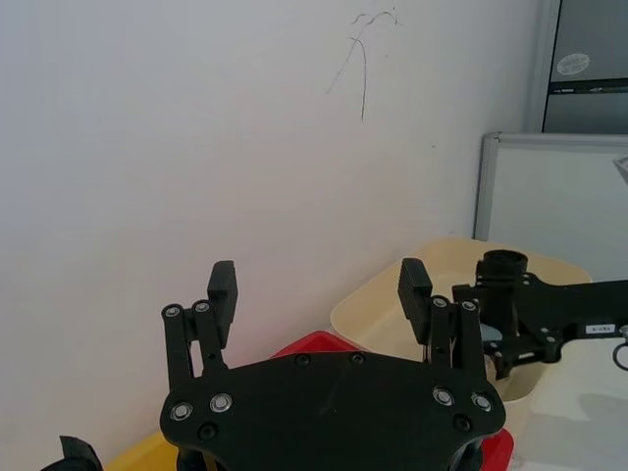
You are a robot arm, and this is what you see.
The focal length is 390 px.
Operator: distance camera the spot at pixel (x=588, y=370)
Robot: 53.1 cm
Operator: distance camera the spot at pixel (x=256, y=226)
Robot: 46.5 cm
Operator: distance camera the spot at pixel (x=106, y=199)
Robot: 33.2 cm
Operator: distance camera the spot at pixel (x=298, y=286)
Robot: 54.7 cm
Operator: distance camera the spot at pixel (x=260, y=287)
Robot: 49.3 cm
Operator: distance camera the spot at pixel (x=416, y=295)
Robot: 16.8 cm
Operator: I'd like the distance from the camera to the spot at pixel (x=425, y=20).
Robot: 57.7 cm
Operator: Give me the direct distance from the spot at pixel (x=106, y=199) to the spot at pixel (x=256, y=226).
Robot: 17.4 cm
